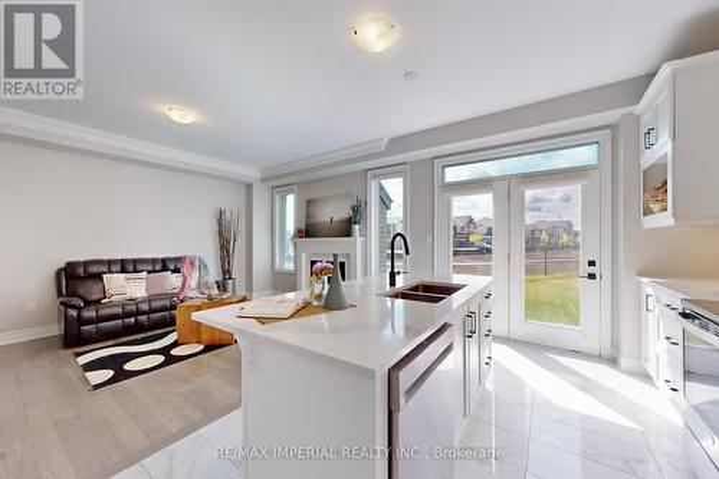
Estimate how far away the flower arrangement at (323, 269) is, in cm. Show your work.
Endpoints: (312, 269), (333, 269)
True size ≈ 12.9 cm
Apparent size = 333 − 312 = 21 px
Focal length ≈ 290 px
Depth = focal length × true size / apparent size = 290 × 12.9 / 21 = 178.1 cm
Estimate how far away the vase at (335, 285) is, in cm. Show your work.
Endpoints: (333, 254), (345, 309)
True size ≈ 29.0 cm
Apparent size = √((345 − 333)² + (309 − 254)²) = 56 px
Depth = focal length × true size / apparent size = 290 × 29.0 / 56 = 150.2 cm
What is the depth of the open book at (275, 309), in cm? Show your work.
Endpoints: (239, 310), (302, 307)
True size ≈ 31.4 cm
Apparent size = √((302 − 239)² + (310 − 307)²) = 63 px
Depth = focal length × true size / apparent size = 290 × 31.4 / 63 = 144.5 cm
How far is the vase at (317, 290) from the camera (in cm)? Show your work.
Endpoints: (319, 277), (318, 304)
True size ≈ 15.7 cm
Apparent size = √((319 − 318)² + (304 − 277)²) = 27 px
Depth = focal length × true size / apparent size = 290 × 15.7 / 27 = 168.6 cm
